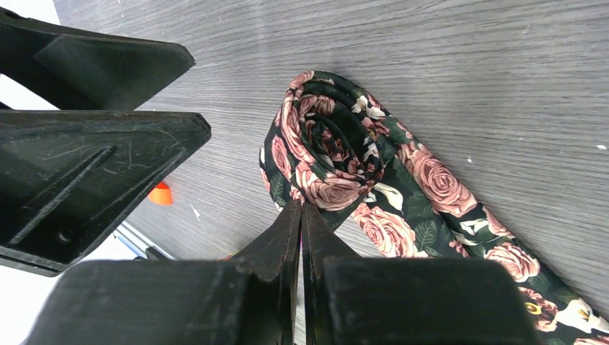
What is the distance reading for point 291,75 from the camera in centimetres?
19.8

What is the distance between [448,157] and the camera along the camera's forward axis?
0.148 m

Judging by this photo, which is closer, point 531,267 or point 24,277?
point 531,267

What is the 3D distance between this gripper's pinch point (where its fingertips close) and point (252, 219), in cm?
14.3

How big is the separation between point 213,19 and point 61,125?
0.537 ft

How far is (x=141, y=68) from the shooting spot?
16.6cm

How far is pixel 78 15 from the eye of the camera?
16.11 inches

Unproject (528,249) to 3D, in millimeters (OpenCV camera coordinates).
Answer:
(98, 33, 136)

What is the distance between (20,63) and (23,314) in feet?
2.196

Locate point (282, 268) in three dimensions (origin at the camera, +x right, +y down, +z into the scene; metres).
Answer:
(-0.006, 0.022, 0.073)

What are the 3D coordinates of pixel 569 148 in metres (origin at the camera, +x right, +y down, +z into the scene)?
(0.100, -0.010, 0.117)

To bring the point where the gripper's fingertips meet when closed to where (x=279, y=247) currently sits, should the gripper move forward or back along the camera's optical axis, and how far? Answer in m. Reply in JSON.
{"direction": "back", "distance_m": 0.061}

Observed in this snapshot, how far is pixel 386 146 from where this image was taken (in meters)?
0.162

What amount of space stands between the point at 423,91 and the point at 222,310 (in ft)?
0.462

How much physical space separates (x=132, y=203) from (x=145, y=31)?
0.824ft

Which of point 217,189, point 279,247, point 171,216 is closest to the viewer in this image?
point 279,247

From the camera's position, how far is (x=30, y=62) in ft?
0.484

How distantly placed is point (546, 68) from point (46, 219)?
198 mm

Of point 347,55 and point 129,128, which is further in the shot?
point 347,55

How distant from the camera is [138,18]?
30.6 centimetres

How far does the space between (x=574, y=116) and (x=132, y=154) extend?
0.166m

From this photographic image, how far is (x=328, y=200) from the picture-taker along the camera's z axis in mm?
141

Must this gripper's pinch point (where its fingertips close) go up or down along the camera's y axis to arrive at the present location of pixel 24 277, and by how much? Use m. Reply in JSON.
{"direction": "down", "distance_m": 0.176}

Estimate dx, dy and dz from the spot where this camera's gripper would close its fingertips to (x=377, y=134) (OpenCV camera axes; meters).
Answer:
(0.040, -0.037, 0.014)

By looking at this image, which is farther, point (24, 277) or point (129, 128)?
point (24, 277)

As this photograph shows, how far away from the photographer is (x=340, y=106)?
16.2 cm

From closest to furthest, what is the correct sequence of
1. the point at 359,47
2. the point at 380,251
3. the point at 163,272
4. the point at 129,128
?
1. the point at 163,272
2. the point at 129,128
3. the point at 359,47
4. the point at 380,251
